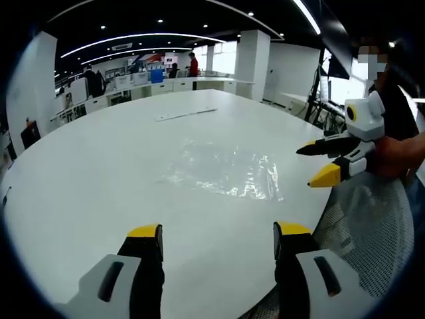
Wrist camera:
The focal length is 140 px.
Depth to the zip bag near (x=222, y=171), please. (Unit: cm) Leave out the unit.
29.6

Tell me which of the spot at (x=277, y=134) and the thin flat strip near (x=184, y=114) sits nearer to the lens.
spot at (x=277, y=134)

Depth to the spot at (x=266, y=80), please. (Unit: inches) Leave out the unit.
163.5

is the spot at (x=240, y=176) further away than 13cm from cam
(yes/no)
Yes

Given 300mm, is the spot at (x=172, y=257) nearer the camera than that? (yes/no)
Yes

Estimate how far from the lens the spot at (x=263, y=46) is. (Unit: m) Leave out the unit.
3.014

